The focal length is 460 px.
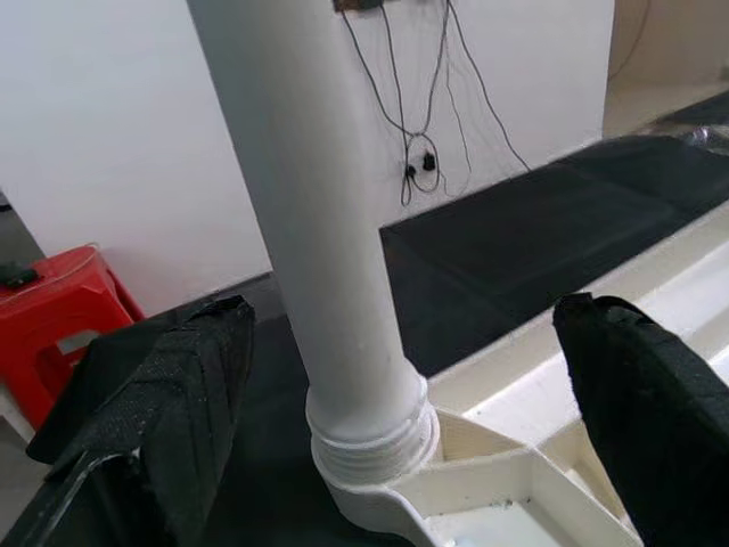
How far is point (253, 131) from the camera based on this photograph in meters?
0.140

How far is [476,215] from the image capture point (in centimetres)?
39.2

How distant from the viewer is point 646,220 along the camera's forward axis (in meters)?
0.338

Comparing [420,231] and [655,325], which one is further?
[420,231]

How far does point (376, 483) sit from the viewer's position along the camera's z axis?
184 millimetres

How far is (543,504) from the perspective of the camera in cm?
18.1

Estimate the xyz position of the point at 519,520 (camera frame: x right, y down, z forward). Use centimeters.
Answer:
(6.1, 10.0, 17.8)

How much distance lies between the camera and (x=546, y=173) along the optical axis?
437mm

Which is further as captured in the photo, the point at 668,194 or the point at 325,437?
the point at 668,194

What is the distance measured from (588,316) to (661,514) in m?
0.034

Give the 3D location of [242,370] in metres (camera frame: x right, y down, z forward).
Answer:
(-0.024, 0.021, 0.090)

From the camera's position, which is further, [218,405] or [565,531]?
[565,531]

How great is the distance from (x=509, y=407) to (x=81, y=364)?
0.902ft

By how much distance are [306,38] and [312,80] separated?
11 mm

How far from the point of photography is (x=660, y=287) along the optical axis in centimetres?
27.4

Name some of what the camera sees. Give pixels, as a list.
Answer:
- red stool (70, 319)

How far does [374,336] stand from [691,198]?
0.319 m

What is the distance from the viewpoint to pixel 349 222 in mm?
154
